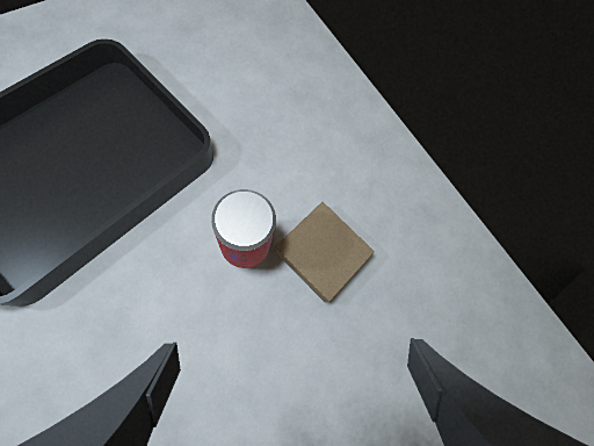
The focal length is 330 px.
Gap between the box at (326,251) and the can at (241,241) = 0.6 centimetres
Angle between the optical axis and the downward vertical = 18 degrees
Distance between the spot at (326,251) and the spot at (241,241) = 14.4 centimetres
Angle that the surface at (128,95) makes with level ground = 0 degrees
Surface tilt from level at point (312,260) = 0 degrees
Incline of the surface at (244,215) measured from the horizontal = 0 degrees
